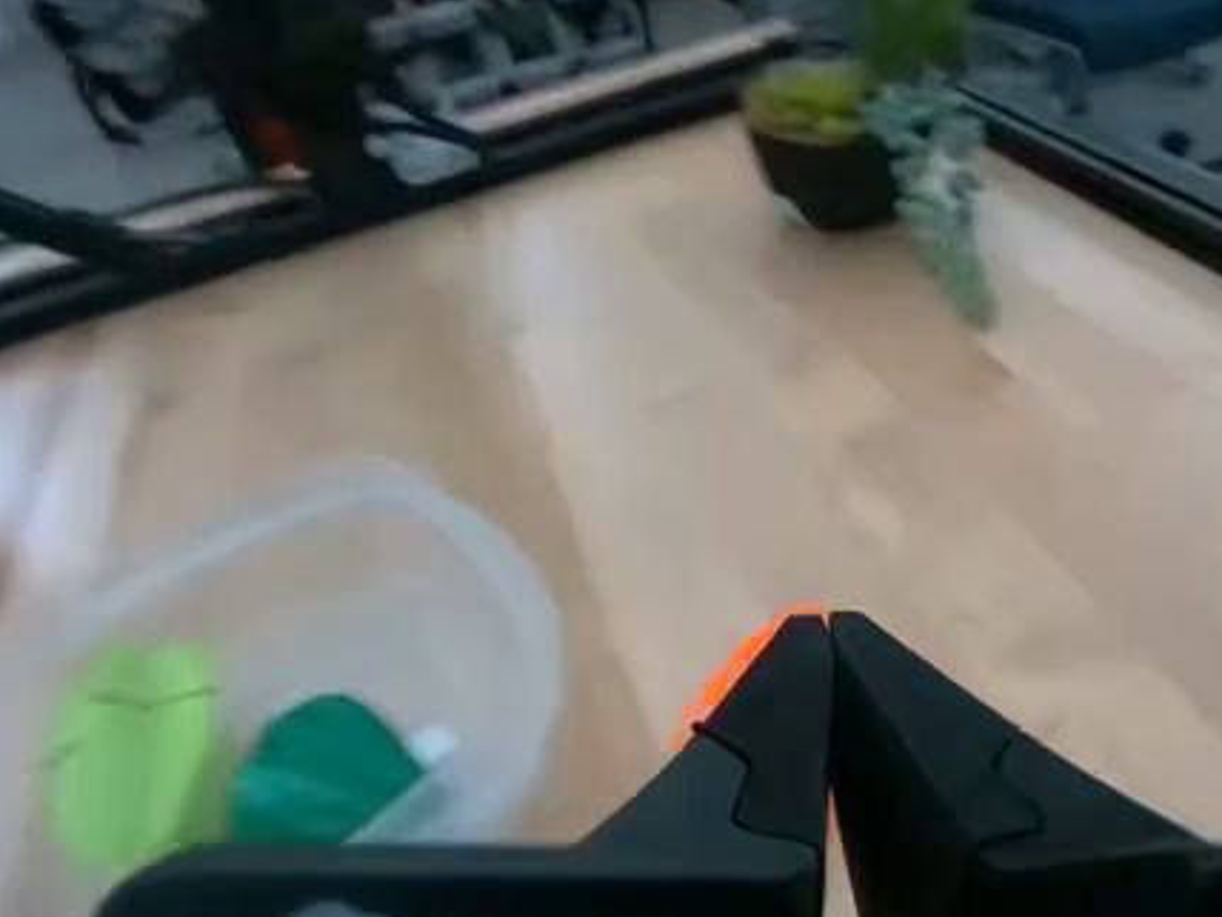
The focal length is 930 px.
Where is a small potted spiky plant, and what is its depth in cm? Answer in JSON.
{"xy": [863, 132], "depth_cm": 44.2}
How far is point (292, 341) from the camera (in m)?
0.514
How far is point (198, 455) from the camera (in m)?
0.442
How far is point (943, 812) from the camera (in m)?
0.062
